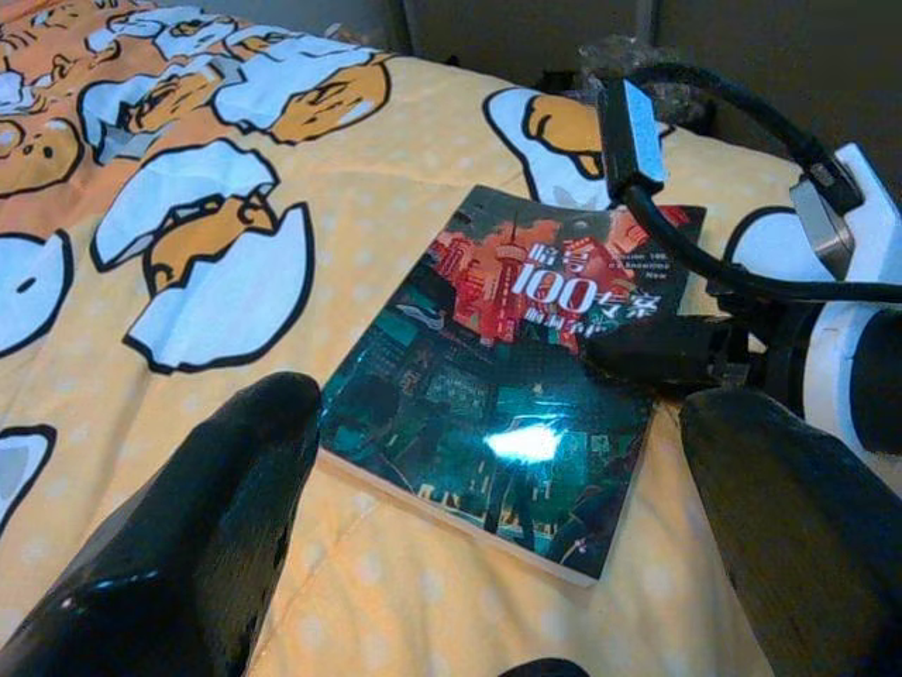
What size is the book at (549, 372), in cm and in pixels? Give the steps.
Physical size ~ 14.3 cm
Edges: (390, 296), (648, 419)
Size in the image = sqrt((648 - 390)**2 + (419 - 296)**2) = 286 px
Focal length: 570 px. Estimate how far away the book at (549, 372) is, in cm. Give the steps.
Depth = focal length * physical size / size in the image = 570 * 14.3 / 286 = 28.5 cm
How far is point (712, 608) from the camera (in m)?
0.221
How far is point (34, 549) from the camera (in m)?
0.241
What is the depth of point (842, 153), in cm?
18.8
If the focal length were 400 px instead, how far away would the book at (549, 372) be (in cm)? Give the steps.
Depth = focal length * physical size / size in the image = 400 * 14.3 / 286 = 20.0 cm
